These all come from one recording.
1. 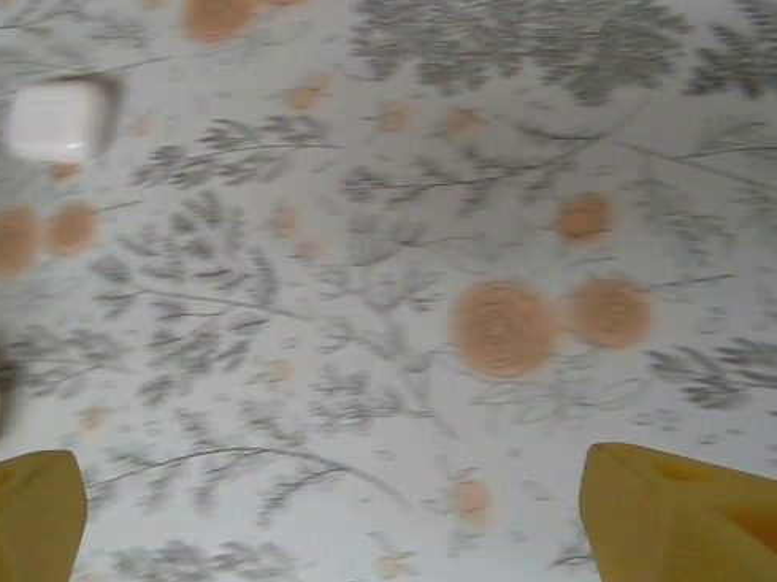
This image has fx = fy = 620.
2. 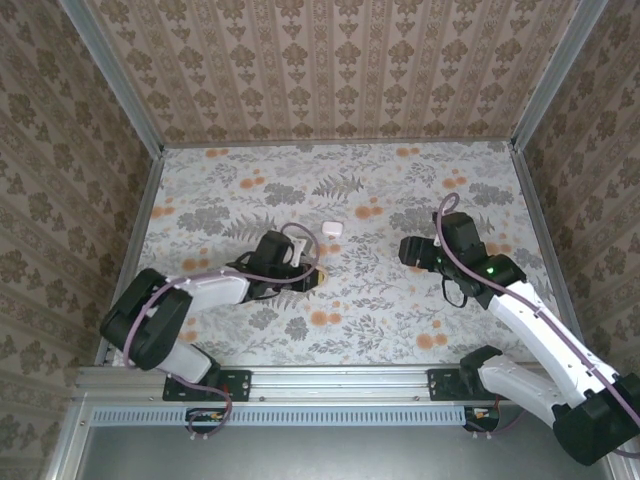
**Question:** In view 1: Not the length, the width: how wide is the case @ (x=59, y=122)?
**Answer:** 5.8 centimeters

